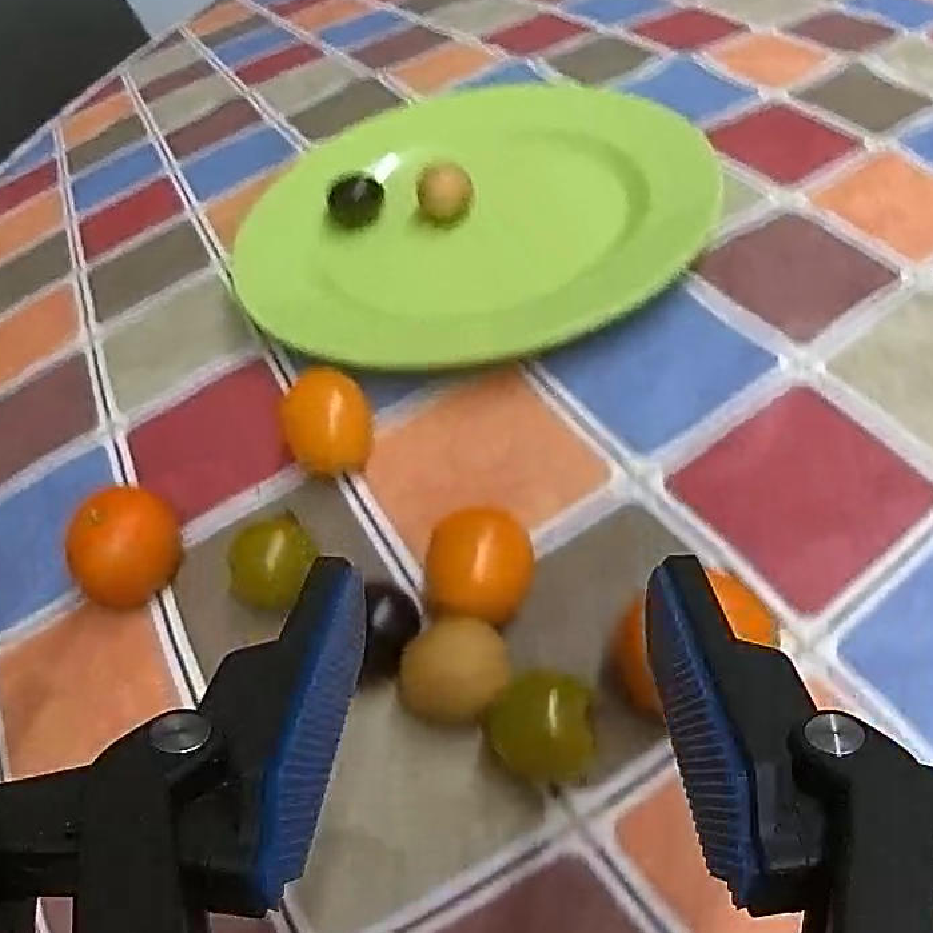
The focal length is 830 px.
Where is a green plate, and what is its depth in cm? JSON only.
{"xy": [599, 191], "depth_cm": 37.2}
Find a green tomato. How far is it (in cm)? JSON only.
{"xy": [274, 553], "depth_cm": 22.9}
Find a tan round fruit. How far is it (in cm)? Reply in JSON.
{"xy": [459, 668], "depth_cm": 19.2}
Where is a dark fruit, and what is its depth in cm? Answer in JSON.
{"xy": [393, 613], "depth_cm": 21.1}
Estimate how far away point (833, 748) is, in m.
0.071
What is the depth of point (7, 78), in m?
0.978
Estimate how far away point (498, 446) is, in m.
0.274
